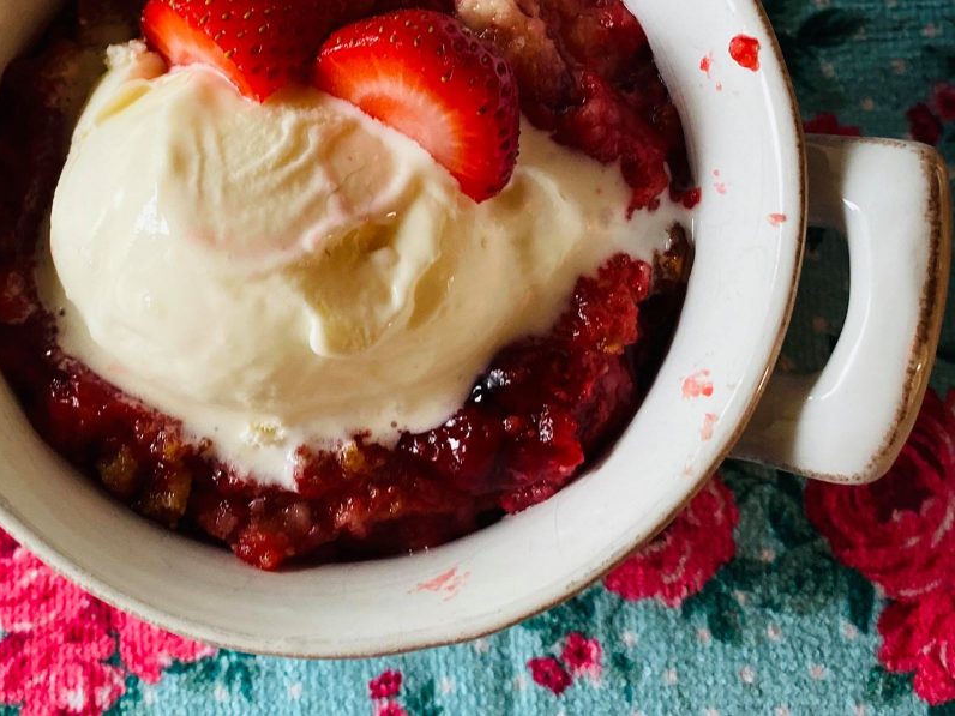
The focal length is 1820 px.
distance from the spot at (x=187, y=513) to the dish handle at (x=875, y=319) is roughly 98mm
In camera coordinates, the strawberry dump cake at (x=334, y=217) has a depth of 243mm.
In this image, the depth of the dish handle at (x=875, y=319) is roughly 235mm.
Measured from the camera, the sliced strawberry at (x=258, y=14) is 240mm away.
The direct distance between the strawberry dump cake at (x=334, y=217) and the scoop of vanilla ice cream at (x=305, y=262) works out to 7mm.
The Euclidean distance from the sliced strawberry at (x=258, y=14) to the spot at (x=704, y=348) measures 75mm.
